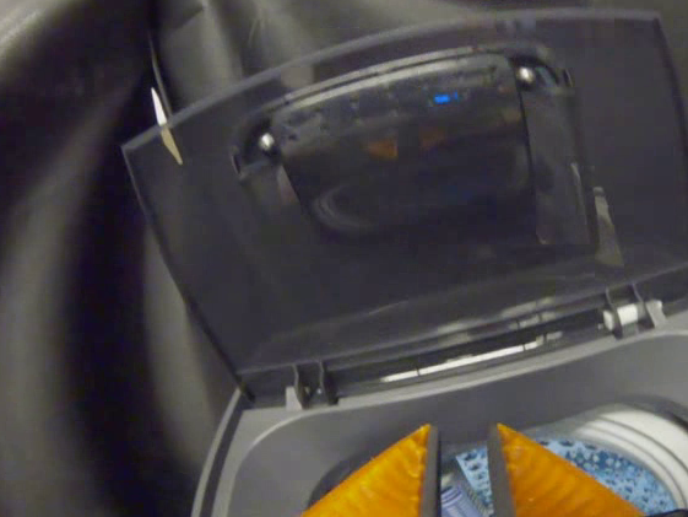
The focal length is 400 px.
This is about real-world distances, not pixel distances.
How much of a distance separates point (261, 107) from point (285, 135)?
2.5cm

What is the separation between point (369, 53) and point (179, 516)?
44.4 centimetres

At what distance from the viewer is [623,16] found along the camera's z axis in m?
0.15

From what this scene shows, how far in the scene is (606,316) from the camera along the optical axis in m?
0.22

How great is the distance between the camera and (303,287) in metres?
0.26

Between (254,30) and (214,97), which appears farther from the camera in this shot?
(254,30)

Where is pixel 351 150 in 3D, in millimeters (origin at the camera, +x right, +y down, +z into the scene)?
(2, -68, 216)

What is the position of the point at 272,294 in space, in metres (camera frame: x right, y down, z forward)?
(-0.049, 0.026, 0.268)

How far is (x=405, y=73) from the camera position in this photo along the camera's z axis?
0.19 metres

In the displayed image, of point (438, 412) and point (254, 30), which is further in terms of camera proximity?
point (254, 30)

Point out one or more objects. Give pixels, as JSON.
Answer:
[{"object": "white drum", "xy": [672, 458]}, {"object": "dark see-through lid", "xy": [421, 193]}]

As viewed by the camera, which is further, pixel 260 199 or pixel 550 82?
pixel 260 199

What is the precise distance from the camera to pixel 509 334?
241 mm

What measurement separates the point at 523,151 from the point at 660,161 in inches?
3.70

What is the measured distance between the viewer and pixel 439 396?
230mm

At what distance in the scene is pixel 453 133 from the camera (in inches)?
7.93

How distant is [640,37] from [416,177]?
0.564ft

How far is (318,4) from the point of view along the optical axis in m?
0.37
